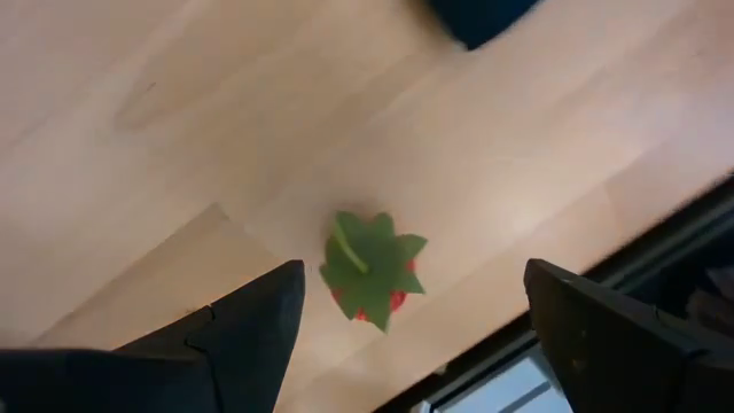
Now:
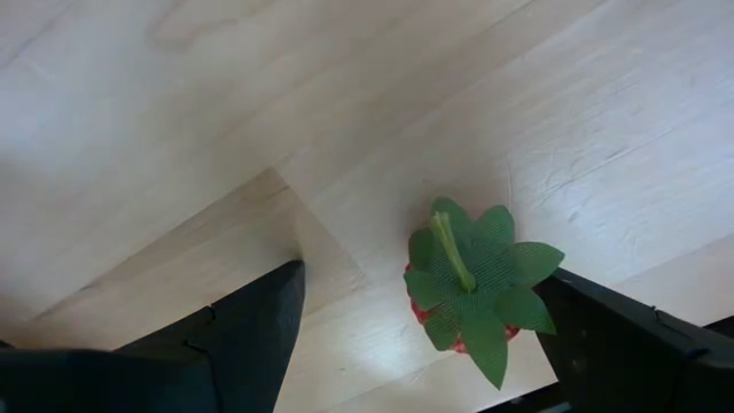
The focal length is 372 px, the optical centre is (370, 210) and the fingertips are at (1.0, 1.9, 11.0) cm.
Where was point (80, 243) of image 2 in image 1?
[70, 273]
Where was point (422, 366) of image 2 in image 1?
[356, 348]
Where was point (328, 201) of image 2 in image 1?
[260, 222]
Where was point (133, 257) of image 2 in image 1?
[114, 280]
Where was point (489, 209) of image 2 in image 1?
[376, 215]
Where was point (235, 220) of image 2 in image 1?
[192, 244]
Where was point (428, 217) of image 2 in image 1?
[333, 226]
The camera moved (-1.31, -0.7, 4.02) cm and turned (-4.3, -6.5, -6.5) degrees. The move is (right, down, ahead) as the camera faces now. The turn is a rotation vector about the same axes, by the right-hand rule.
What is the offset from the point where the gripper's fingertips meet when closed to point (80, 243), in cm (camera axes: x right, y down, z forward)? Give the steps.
Same point in image 1: (70, 273)
Lens distortion: small
Corrected for the turn = (70, 273) rotated by (4.3, 6.5, 6.5) degrees = (132, 212)
Disparity in x = 132 - 80 = 52 px
Pixels from centre = 132 - 370 = -238 px
Depth = (focal length * move right - pixels from centre * move ahead) / disparity = (372 * (-1.31) - (-238) * 4.02) / 52 = (-487.32 - (-956.76)) / 52 = 469.44 / 52 = 9.0 cm
Right of the camera = (x - centre x) * depth / focal length = (80 - 370) * 9.0 / 372 = -7.0 cm
Down from the camera = (y - centre y) * depth / focal length = (243 - 210) * 9.0 / 372 = 0.8 cm
Offset = (right, down, depth) - fingertips = (-7.0, 0.8, 9.0) - (1.0, 1.9, 11.0) = (-8.0, -1.1, -2.0) cm
Between the fingers? no
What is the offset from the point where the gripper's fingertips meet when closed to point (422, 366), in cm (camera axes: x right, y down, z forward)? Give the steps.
Same point in image 1: (356, 348)
Lens distortion: small
Corrected for the turn = (356, 348) rotated by (4.3, 6.5, 6.5) degrees = (384, 317)
Disparity in y = 317 - 366 = -49 px
Pixels from centre = 317 - 210 = 107 px
Depth = (focal length * move down - pixels from centre * move ahead) / disparity = (372 * (-0.7) - 107 * 4.02) / (-49) = (-260.4 - 430.14) / (-49) = -690.54 / (-49) = 14.1 cm
Right of the camera = (x - centre x) * depth / focal length = (422 - 370) * 14.1 / 372 = 2.0 cm
Down from the camera = (y - centre y) * depth / focal length = (366 - 210) * 14.1 / 372 = 5.9 cm
Offset = (right, down, depth) - fingertips = (2.0, 5.9, 14.1) - (1.0, 1.9, 11.0) = (1.0, 4.0, 3.1) cm
Between the fingers? no
